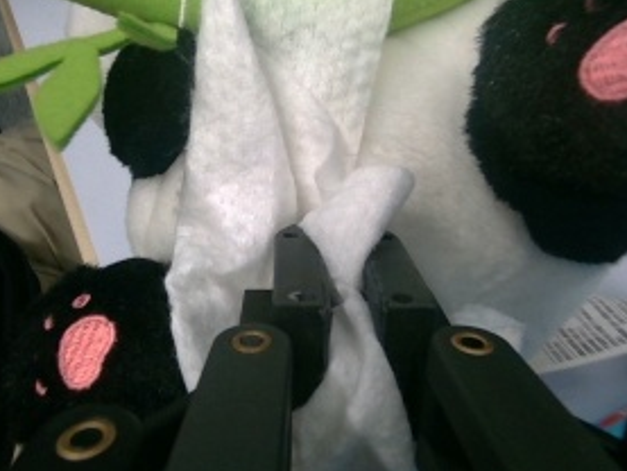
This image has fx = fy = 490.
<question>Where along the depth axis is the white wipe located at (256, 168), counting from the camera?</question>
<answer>It's about 0.110 metres away.</answer>
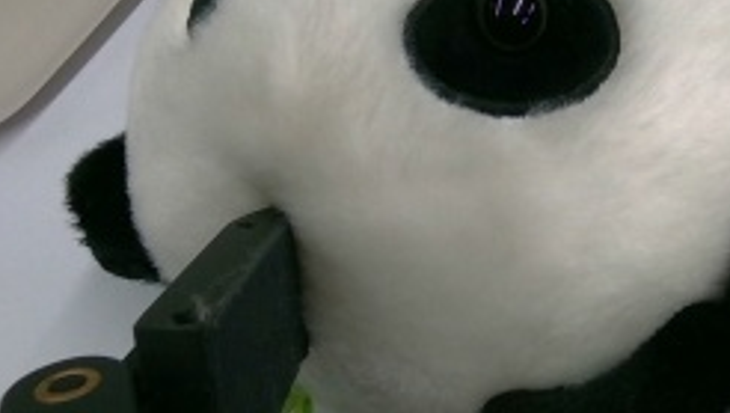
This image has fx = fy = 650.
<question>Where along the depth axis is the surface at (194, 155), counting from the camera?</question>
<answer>It's about 0.111 metres away.</answer>
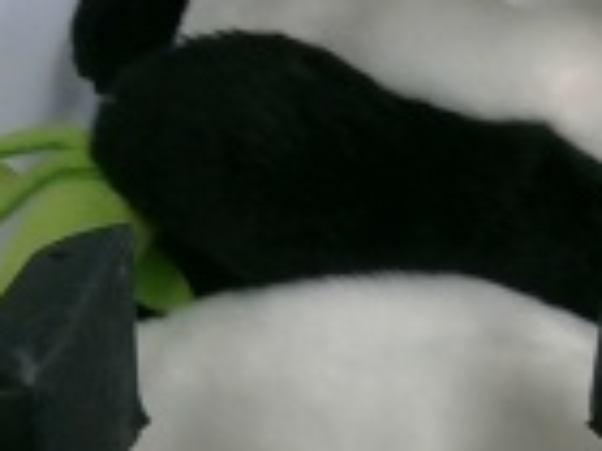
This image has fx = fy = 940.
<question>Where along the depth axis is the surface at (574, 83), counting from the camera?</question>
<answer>It's about 0.135 metres away.</answer>
